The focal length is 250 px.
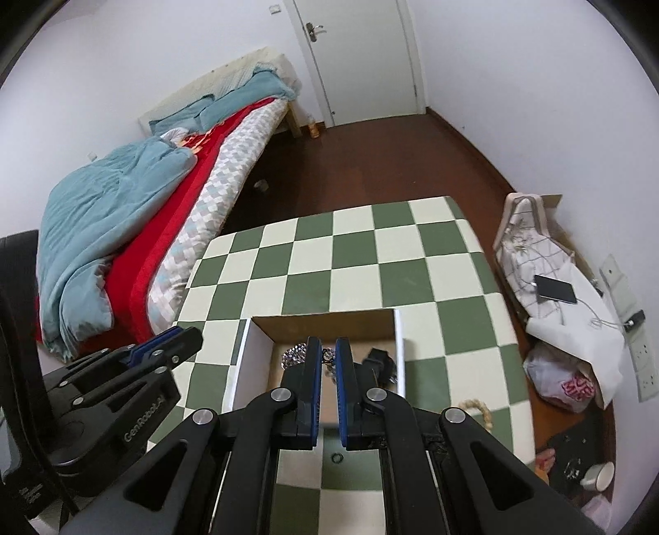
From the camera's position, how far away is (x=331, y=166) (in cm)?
152.8

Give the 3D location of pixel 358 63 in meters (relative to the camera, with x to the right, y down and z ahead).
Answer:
(0.245, -1.760, 1.497)

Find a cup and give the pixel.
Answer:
(599, 475)

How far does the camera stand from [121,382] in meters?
0.086

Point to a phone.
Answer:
(554,288)

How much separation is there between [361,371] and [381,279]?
0.294 meters

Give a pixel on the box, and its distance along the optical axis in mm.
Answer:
(321, 319), 290 mm

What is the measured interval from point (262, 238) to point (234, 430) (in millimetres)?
476

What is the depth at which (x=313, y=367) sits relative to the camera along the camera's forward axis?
9.3cm

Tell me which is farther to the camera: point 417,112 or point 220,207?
point 417,112

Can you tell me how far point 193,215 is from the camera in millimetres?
641

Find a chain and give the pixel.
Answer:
[328,357]

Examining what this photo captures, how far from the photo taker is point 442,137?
151.2cm

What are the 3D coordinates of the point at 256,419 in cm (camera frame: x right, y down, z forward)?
(-2.0, 4.0, 6.3)

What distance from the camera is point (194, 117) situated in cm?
159.8

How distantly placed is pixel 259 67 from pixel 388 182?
1459mm

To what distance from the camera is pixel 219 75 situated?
4.851 ft

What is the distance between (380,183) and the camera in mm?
1288

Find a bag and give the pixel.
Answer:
(563,381)

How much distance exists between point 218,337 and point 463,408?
370 millimetres

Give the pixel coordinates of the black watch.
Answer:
(378,363)

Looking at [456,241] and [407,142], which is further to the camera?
[407,142]
